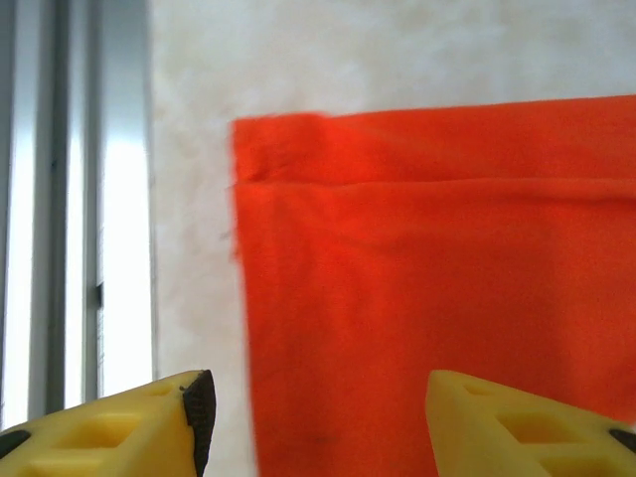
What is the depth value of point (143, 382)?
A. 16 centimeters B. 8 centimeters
A. 16 centimeters
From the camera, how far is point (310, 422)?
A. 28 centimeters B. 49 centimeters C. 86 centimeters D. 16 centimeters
D. 16 centimeters
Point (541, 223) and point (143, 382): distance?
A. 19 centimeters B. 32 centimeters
A. 19 centimeters
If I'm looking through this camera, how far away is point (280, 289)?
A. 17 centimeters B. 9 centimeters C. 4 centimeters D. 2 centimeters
A. 17 centimeters
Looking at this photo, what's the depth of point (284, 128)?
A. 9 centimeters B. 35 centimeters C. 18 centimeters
C. 18 centimeters
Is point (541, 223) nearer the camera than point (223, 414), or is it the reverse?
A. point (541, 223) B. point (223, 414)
B. point (223, 414)
